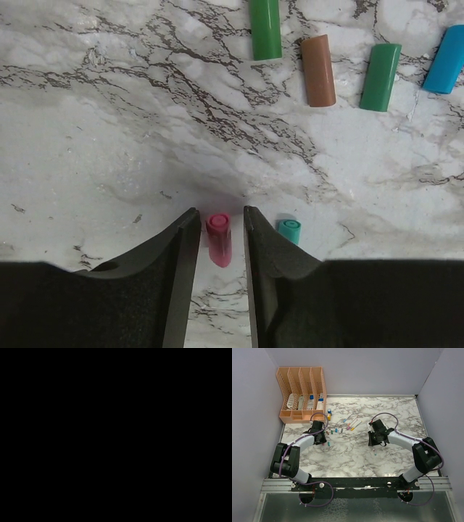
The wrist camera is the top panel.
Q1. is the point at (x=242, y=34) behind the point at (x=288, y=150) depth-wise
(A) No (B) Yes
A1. A

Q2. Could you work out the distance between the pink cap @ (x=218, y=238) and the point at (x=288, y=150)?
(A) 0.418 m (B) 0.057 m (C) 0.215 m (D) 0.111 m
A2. B

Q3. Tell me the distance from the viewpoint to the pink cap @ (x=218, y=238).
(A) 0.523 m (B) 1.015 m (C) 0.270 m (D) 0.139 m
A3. D

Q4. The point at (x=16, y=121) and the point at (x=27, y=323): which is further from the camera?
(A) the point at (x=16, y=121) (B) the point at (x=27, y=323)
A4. A

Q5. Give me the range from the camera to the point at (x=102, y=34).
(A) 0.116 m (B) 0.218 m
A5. A

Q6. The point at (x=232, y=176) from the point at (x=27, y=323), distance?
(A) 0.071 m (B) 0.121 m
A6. B

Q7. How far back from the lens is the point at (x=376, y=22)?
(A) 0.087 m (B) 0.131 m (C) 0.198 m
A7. B

